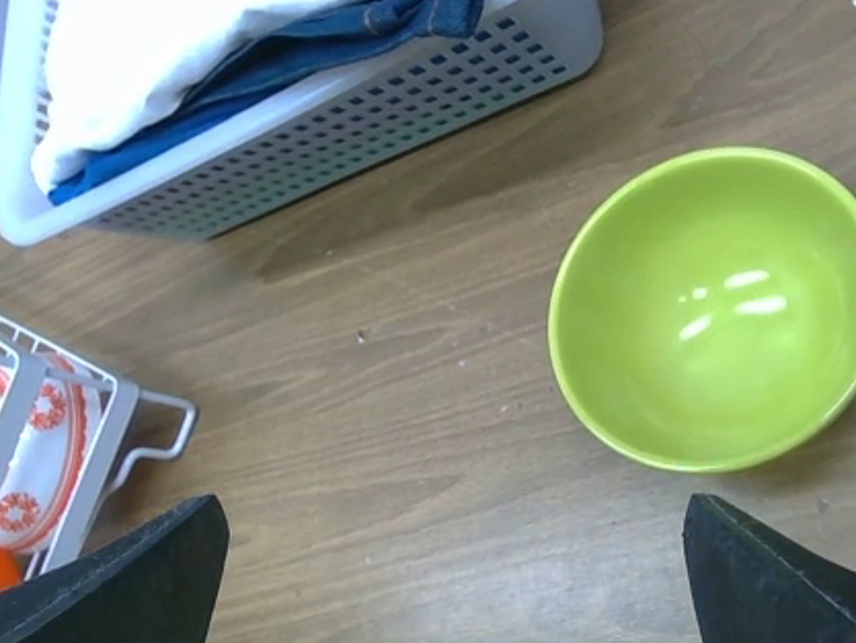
Q: Would cropping away the left half of this picture keep the lime-yellow bowl located at (717, 321) in view?
Options: no | yes
A: yes
Q: Panning which way, right or left, would be a mistake if you want the lime-yellow bowl located at (717, 321) centred in the shot?
Options: left | right
A: left
